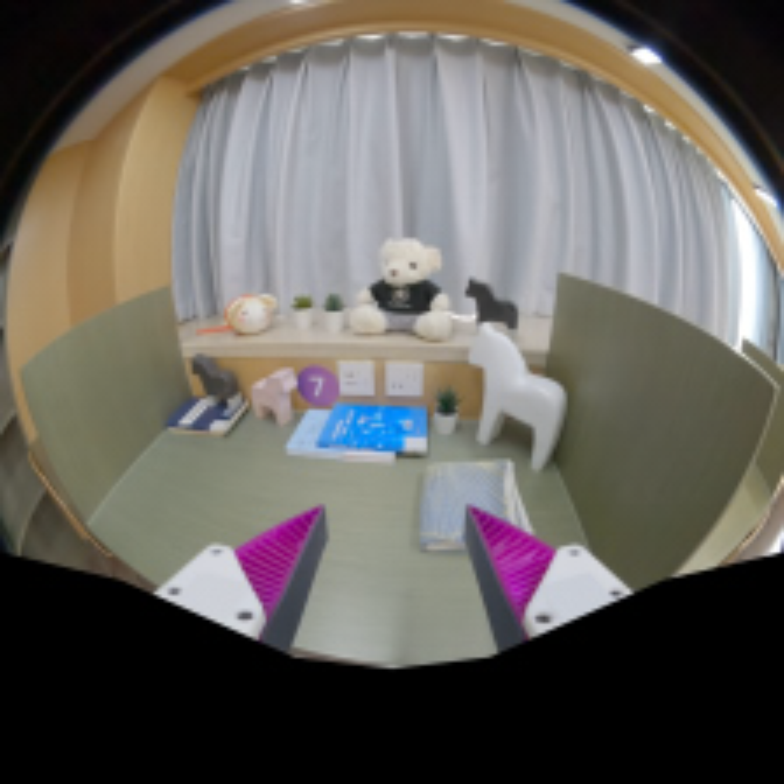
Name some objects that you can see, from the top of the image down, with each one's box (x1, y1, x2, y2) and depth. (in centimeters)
- white teddy bear: [350, 238, 452, 343], 73.2 cm
- black horse figurine: [466, 280, 518, 329], 72.1 cm
- small potted plant: [290, 294, 312, 329], 82.6 cm
- small potted plant: [322, 294, 343, 332], 77.7 cm
- white and orange plush toy: [196, 294, 276, 336], 77.2 cm
- white horse figurine: [469, 322, 567, 472], 57.8 cm
- black horse figurine: [192, 354, 238, 402], 72.6 cm
- white wall socket: [385, 360, 424, 396], 74.2 cm
- white wall socket: [340, 360, 374, 396], 75.0 cm
- purple number seven disc: [298, 364, 340, 406], 77.5 cm
- pink animal figurine: [252, 368, 298, 424], 71.7 cm
- small potted plant: [434, 385, 462, 434], 71.8 cm
- dark blue book: [164, 396, 248, 434], 73.7 cm
- blue book: [318, 402, 427, 455], 71.1 cm
- folded checkered cloth: [420, 458, 532, 550], 53.5 cm

